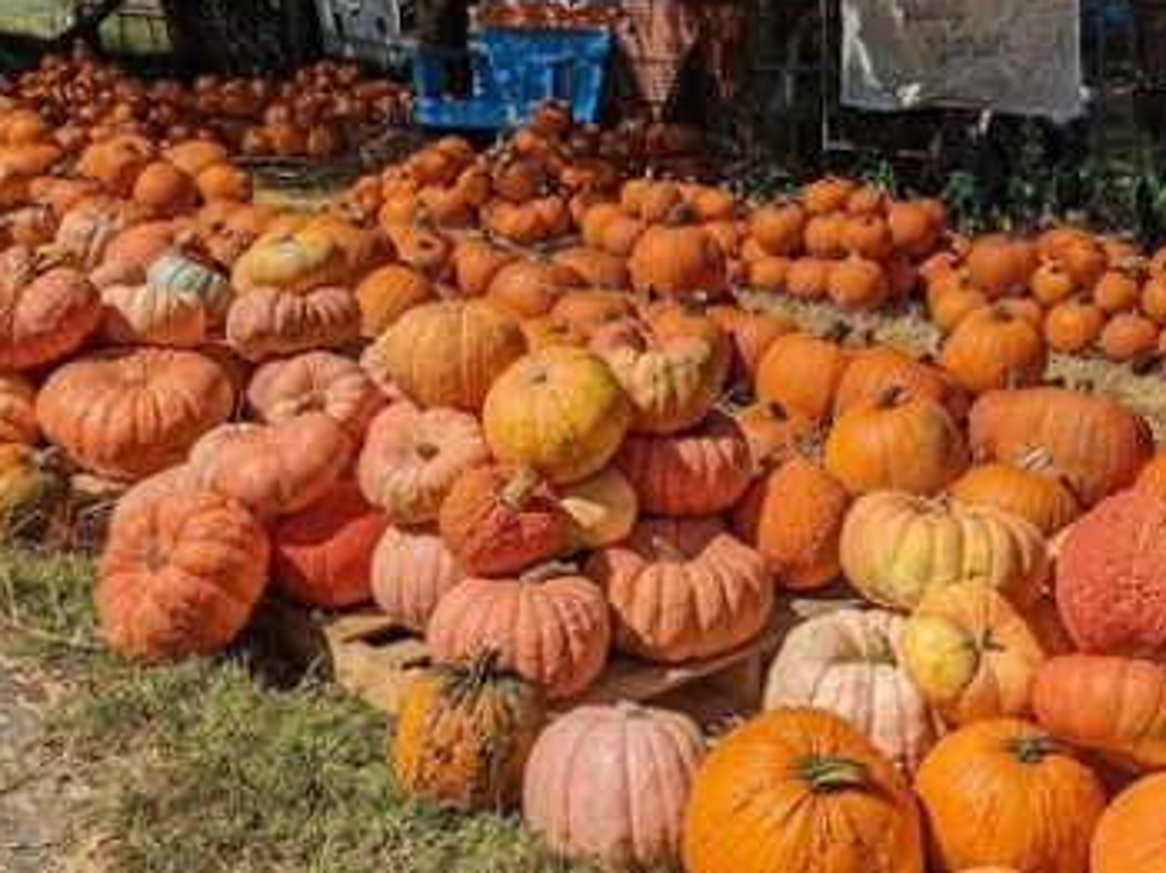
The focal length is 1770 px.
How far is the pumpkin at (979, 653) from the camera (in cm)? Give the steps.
Edge pixels: (897, 653), (1045, 653)
Physical size ≈ 30.0 cm
Size in pixels = 1045 − 897 = 148 px
Distance = focal length × physical size / size in pixels = 1770 × 30.0 / 148 = 358.8 cm
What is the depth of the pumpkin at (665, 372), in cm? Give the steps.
Edge pixels: (590, 346), (719, 346)
Physical size ≈ 31.9 cm
Size in pixels = 719 − 590 = 129 px
Distance = focal length × physical size / size in pixels = 1770 × 31.9 / 129 = 437.7 cm
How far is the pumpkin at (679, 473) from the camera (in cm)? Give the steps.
Edge pixels: (617, 465), (757, 465)
Physical size ≈ 34.2 cm
Size in pixels = 757 − 617 = 140 px
Distance = focal length × physical size / size in pixels = 1770 × 34.2 / 140 = 432.4 cm
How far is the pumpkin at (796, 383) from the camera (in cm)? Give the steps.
Edge pixels: (826, 335), (798, 430)
Physical size ≈ 30.0 cm
Size in pixels = √((826 − 798)² + (430 − 335)²) = 99 px
Distance = focal length × physical size / size in pixels = 1770 × 30.0 / 99 = 536.4 cm
